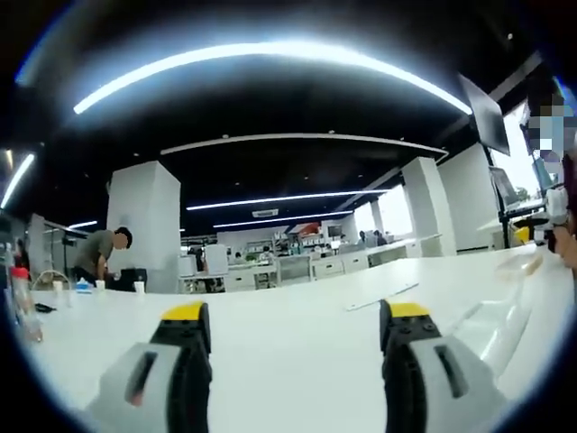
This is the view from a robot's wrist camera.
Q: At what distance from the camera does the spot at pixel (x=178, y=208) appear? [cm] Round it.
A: 313
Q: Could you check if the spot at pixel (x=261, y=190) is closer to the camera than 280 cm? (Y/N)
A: N.
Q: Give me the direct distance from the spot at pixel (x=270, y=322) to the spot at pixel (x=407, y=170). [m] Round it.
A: 4.83
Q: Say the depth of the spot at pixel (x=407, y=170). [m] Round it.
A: 4.05
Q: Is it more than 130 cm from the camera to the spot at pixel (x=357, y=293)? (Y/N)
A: N.
